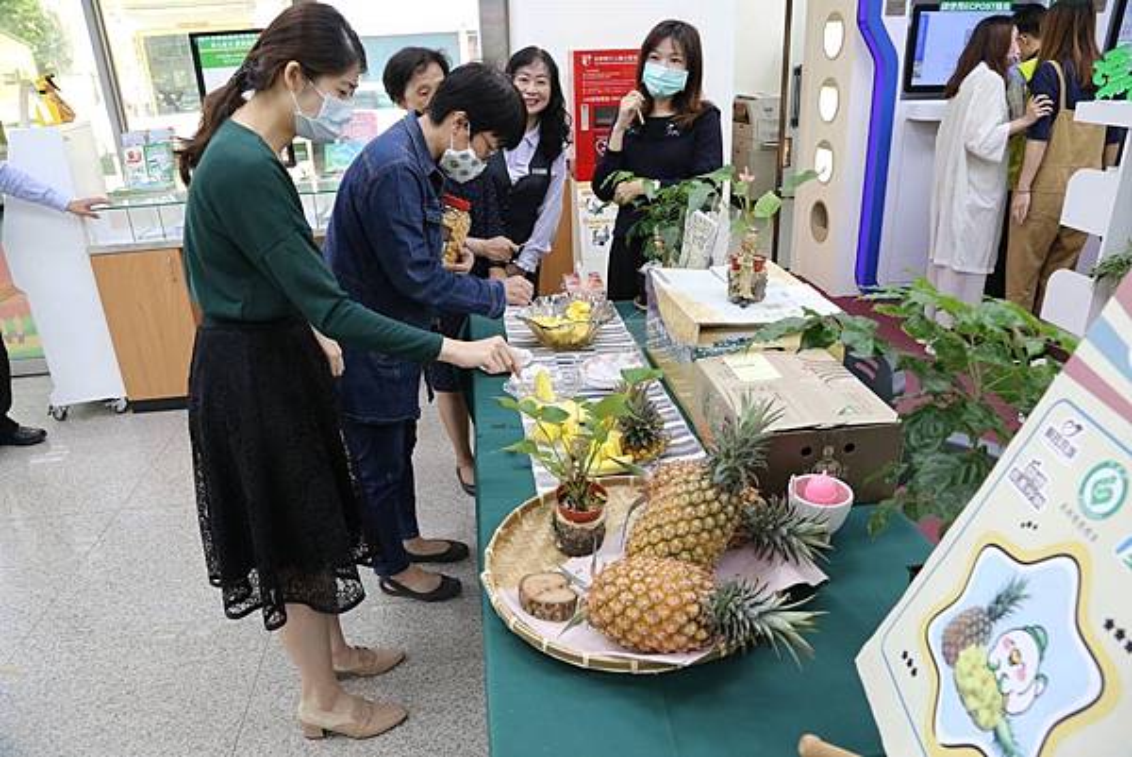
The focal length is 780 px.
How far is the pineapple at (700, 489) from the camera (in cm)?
110.6
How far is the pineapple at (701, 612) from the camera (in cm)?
100.1
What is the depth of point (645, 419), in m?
1.53
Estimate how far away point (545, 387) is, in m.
1.71
